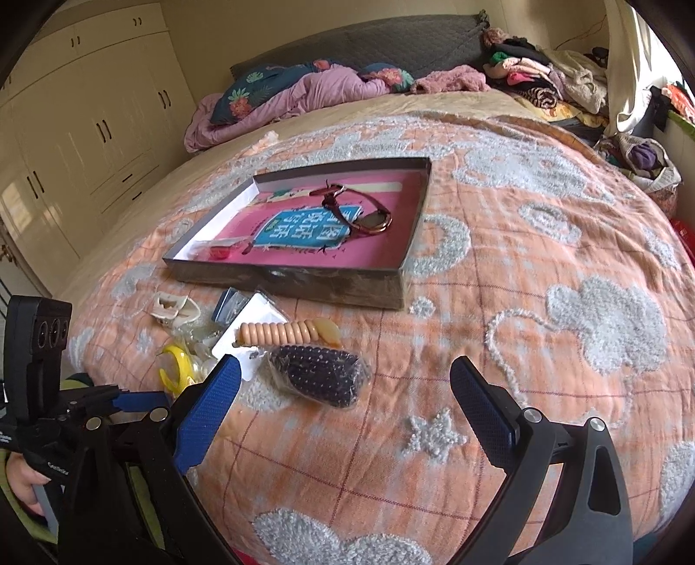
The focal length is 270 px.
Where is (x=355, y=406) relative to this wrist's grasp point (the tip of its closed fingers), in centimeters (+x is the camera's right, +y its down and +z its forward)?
(0.5, 4.1, 3.1)

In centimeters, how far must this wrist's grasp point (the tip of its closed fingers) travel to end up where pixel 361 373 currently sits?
4.0

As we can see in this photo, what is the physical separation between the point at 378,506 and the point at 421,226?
22.8 cm

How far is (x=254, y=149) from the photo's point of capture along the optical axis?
29.10 inches

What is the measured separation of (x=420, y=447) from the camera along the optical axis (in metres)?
0.127

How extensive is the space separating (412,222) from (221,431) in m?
0.264

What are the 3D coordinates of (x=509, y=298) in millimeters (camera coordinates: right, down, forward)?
(125, 10, 175)

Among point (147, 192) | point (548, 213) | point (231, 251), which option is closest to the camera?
point (548, 213)

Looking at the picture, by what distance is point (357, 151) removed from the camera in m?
0.485

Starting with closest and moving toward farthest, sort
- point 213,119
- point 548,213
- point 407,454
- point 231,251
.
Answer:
1. point 407,454
2. point 548,213
3. point 231,251
4. point 213,119

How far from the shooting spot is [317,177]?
1.278ft

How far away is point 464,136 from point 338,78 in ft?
3.745

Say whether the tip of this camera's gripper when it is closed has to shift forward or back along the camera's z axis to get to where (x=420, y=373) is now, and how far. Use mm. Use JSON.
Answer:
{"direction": "forward", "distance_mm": 33}

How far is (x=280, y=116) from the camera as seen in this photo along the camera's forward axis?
1332 millimetres

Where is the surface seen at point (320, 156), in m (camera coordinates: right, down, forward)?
(-0.052, -0.266, 0.504)

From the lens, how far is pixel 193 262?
0.835ft

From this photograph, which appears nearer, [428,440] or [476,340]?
[428,440]

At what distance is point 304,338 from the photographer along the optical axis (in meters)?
0.194

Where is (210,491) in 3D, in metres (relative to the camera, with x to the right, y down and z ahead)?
(-0.099, 0.151, 0.133)

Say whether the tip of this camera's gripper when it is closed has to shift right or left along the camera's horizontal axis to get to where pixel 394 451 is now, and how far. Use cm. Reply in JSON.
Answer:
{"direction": "right", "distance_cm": 2.7}

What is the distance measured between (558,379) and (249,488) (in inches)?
8.42

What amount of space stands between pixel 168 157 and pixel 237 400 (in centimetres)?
279.2

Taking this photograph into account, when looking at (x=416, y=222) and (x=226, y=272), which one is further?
(x=226, y=272)

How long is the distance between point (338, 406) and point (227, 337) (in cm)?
9.9

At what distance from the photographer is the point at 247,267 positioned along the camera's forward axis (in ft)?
0.730

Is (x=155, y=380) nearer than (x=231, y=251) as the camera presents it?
Yes

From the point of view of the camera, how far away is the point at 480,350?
0.518 ft
